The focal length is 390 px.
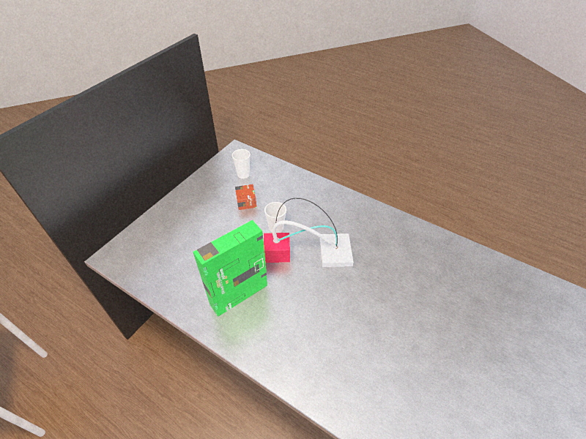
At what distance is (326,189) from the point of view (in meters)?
1.609

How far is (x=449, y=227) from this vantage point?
251.1 centimetres

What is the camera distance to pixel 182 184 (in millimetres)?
1631

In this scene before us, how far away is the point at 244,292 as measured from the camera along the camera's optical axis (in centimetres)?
123.2

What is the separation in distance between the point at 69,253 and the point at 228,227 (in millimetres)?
608

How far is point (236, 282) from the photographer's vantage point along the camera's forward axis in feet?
3.820

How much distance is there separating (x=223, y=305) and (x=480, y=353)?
2.586 ft

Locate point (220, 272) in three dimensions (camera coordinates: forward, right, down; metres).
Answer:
(1.084, -0.202, 0.149)

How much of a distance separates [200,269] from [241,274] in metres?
0.136

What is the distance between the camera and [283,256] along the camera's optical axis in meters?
1.337

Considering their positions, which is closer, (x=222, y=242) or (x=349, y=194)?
(x=222, y=242)

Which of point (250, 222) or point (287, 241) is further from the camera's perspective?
point (287, 241)

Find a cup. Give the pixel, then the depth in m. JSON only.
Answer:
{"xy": [272, 212], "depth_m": 1.447}

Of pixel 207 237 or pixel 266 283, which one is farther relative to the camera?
pixel 207 237

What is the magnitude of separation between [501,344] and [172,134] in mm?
1453

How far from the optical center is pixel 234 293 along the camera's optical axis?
119.6 centimetres

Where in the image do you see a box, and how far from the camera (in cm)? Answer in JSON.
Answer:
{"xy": [233, 267], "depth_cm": 110.6}

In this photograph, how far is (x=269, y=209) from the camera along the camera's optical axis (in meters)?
1.430

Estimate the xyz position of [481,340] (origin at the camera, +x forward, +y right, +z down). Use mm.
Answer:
(1175, 573, 368)
